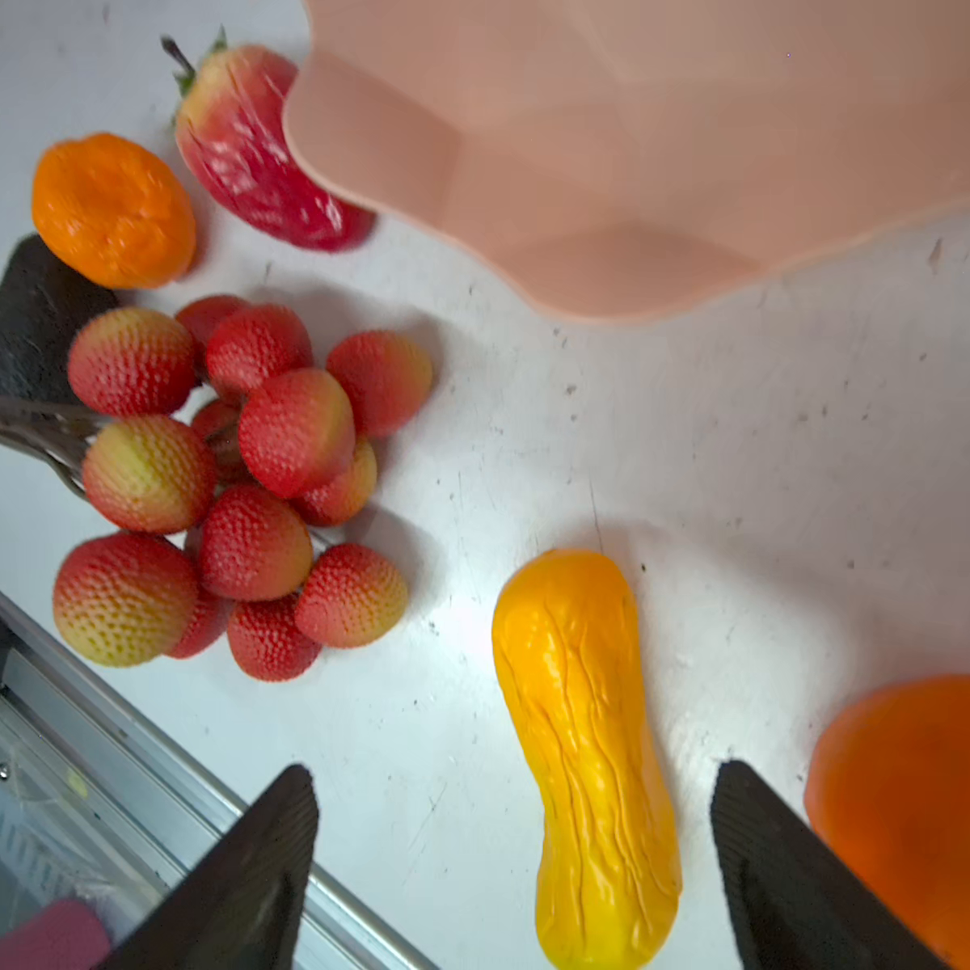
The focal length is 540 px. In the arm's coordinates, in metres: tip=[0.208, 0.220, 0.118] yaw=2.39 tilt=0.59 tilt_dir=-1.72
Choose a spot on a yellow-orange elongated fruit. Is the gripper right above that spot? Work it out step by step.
Yellow-orange elongated fruit: at (588, 714)
Going straight down, the gripper lands at: (581, 672)
Gap right in the picture ≈ 0.002 m
Gap up in the picture ≈ -0.011 m
Picture right, in the arm's axes = (cos(yaw), sin(yaw)) = (cos(2.39), sin(2.39)) = (-0.731, 0.683)
Picture up, in the arm's axes = (-sin(yaw), cos(yaw)) = (-0.683, -0.731)
Move = gap right · picture right + gap up · picture up = 0.002 · (-0.731, 0.683) + (-0.011) · (-0.683, -0.731) = (0.006, 0.009) m
Goal = tip + move = (0.208, 0.220) + (0.006, 0.009) = (0.214, 0.229) m
Distance to move = √(0.006² + 0.009²) = 0.011 m
Lined up (within 0.02 m)? 0.011 < 0.02, so yes
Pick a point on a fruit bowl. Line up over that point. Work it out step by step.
Fruit bowl: at (685, 126)
Going straight down, the gripper lands at: (581, 672)
Gap right in the picture ≈ 0.028 m
Gap up in the picture ≈ 0.155 m
Picture right, in the arm's axes = (cos(yaw), sin(yaw)) = (cos(2.39), sin(2.39)) = (-0.731, 0.683)
Picture up, in the arm's axes = (-sin(yaw), cos(yaw)) = (-0.683, -0.731)
Move = gap right · picture right + gap up · picture up = 0.028 · (-0.731, 0.683) + 0.155 · (-0.683, -0.731) = (-0.126, -0.094) m
Goal = tip + move = (0.208, 0.220) + (-0.126, -0.094) = (0.082, 0.126) m
Distance to move = √((-0.126)² + (-0.094)²) = 0.157 m
Lined up before moving (within 0.02 m)? 0.157 ≥ 0.02, so no
